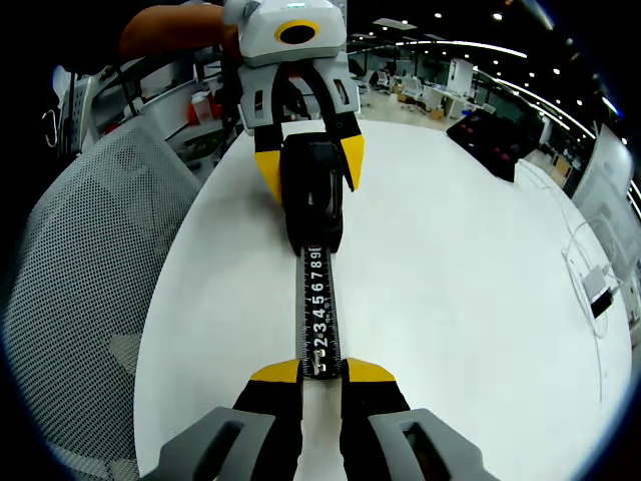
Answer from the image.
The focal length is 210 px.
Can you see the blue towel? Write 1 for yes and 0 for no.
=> 0
How much is the distance from the spot at pixel (x=381, y=259) to the blade located at (x=318, y=312)?
=> Around 0.07 m.
Locate a black tape measure case with one point.
=> (x=311, y=195)
